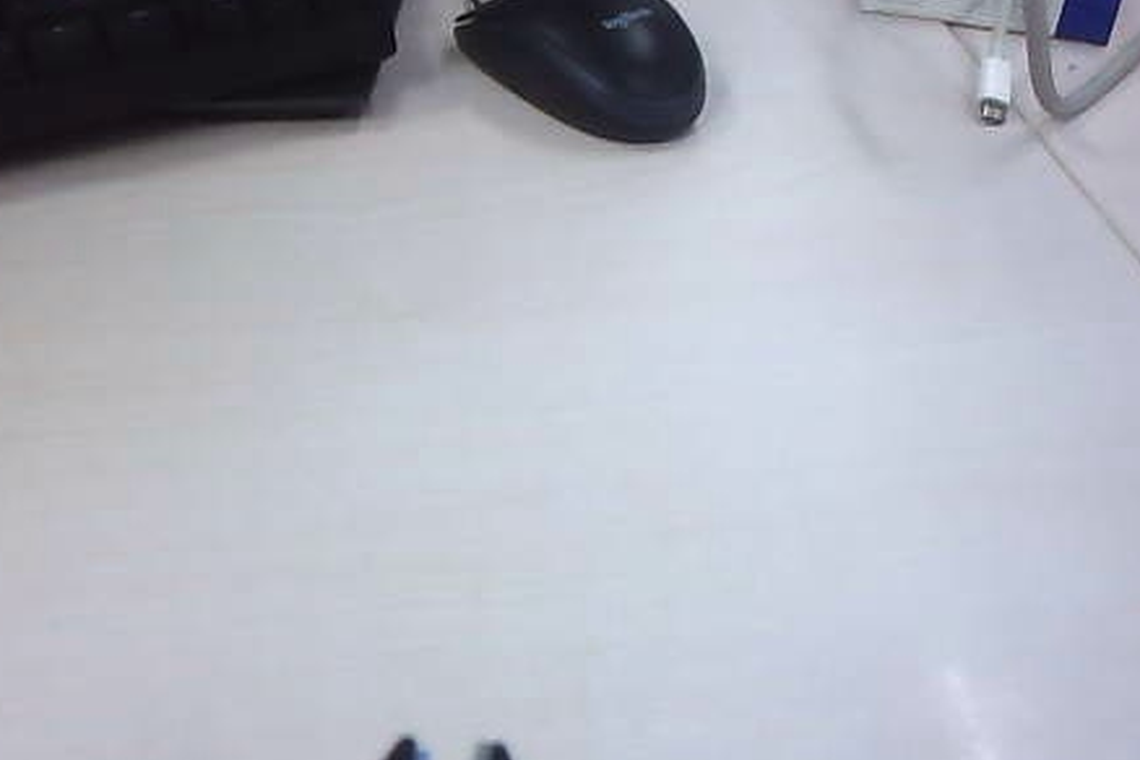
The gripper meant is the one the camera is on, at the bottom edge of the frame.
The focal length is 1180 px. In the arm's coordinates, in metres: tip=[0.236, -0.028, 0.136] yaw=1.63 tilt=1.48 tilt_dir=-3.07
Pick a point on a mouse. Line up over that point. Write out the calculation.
Mouse: at (586, 55)
Going straight down, the gripper lands: below the image
Gap right in the image: about 0.009 m
Gap up in the image: about 0.321 m
Image right, in the arm's axes = (cos(yaw), sin(yaw)) = (cos(1.63), sin(1.63)) = (-0.059, 0.998)
Image up, in the arm's axes = (-sin(yaw), cos(yaw)) = (-0.998, -0.059)
Move = gap right * image right + gap up * image up = 0.009 * (-0.059, 0.998) + 0.321 * (-0.998, -0.059) = (-0.321, -0.010) m
New position = tip + move = (0.236, -0.028) + (-0.321, -0.010) = (-0.085, -0.038) m
Distance to move = sqrt((-0.321)^2 + (-0.010)^2) = 0.321 m
Lined up before moving (within 0.02 m)? 0.321 >= 0.02, so no
